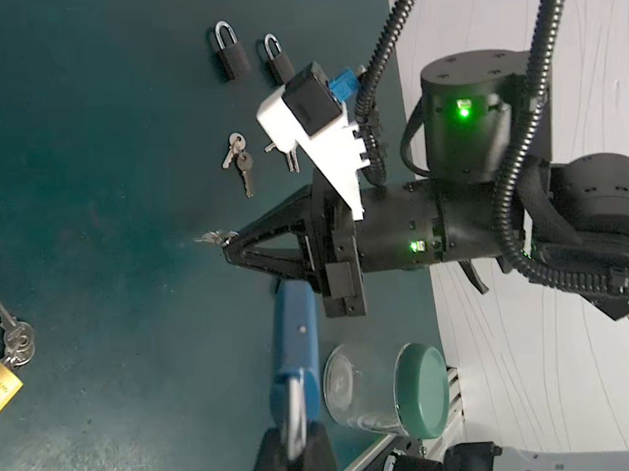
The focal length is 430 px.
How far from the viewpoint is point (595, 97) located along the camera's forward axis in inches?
26.97

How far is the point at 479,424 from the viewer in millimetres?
808

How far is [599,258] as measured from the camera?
242 mm

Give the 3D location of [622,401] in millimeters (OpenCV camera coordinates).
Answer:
(455, 228, 692)

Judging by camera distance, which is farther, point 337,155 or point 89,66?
point 89,66

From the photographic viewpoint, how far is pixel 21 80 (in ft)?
0.84

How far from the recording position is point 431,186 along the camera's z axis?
0.30 metres

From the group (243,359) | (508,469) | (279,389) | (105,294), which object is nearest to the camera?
(279,389)

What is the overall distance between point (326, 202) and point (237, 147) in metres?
0.15

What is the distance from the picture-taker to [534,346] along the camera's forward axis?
752 mm

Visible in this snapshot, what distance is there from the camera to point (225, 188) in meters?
0.39

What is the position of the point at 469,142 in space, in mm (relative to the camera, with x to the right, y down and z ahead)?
(88, -51, 252)

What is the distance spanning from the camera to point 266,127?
25.9cm

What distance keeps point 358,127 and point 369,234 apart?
68 millimetres

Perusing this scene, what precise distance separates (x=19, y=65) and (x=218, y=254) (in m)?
0.20

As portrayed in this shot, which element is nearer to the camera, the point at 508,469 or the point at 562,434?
the point at 508,469

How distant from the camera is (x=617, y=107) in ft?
2.21

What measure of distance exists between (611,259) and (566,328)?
0.56m

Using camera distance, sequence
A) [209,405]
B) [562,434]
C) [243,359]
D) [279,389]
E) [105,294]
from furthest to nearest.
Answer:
[562,434]
[243,359]
[209,405]
[105,294]
[279,389]

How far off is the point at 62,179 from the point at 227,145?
0.531ft

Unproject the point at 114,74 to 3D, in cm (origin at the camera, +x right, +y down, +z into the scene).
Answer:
(-15.2, -11.4, 31.1)

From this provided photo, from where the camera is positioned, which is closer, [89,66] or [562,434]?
[89,66]

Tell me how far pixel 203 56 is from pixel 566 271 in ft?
1.08
